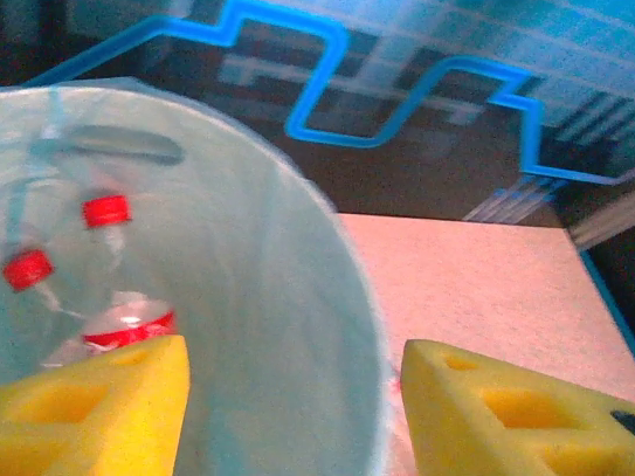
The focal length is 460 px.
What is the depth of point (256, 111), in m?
0.47
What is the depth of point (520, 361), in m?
0.64
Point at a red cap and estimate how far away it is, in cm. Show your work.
Location: (28, 268)
Edge pixels: (19, 254), (35, 284)
Span in pixels = √((35 - 19)² + (284 - 254)²) = 34 px
True span ≈ 2.4 cm
Depth = focal length × true span / span in pixels = 460 × 2.4 / 34 = 32.5 cm
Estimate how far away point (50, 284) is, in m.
0.33
